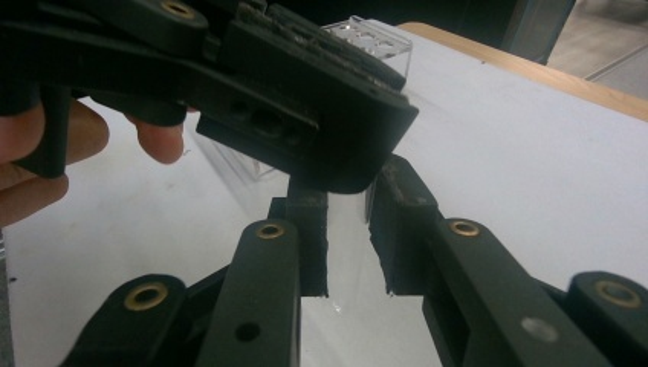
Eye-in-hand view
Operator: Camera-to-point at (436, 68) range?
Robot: 401 millimetres
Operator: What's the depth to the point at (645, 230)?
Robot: 224 millimetres
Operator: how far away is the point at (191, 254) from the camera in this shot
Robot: 210 millimetres
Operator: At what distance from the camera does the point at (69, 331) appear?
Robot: 176 millimetres
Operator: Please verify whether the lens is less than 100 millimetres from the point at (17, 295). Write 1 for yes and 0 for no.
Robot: 0
